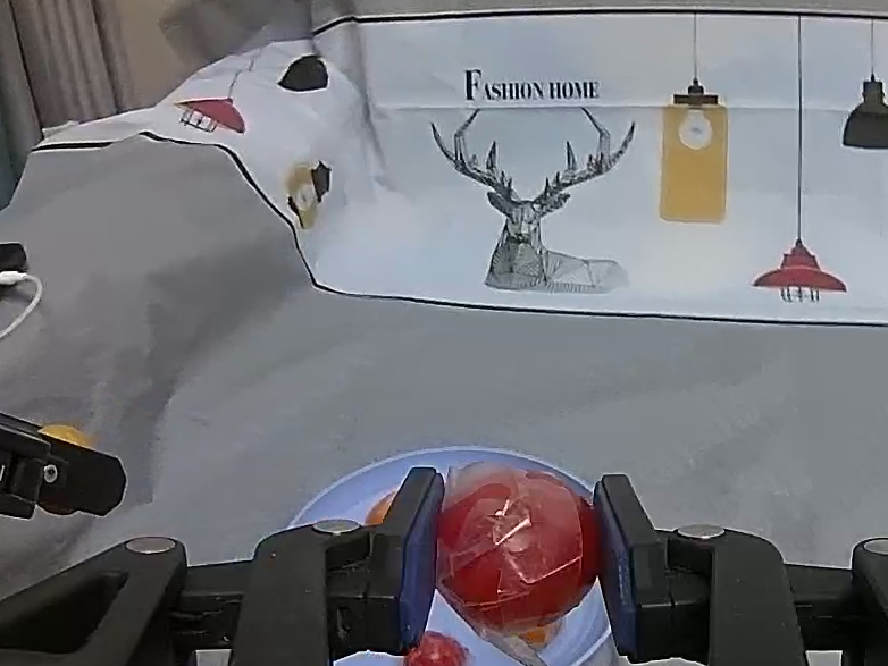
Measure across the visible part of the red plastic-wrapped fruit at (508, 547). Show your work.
Actual size ≈ 2.5 cm
Endpoints: (444, 504), (583, 597)
Size in pixels = √((583 - 444)² + (597 - 504)²) = 167 px
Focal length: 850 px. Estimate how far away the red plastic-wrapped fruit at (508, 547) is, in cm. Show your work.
Depth = focal length · actual size / size in pixels = 850 · 2.5 / 167 = 12.7 cm
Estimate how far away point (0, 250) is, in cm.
48.3
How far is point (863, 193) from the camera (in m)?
0.728
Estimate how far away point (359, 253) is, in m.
0.783
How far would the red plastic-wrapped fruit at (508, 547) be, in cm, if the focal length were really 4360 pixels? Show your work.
Depth = focal length · actual size / size in pixels = 4360 · 2.5 / 167 = 65.3 cm
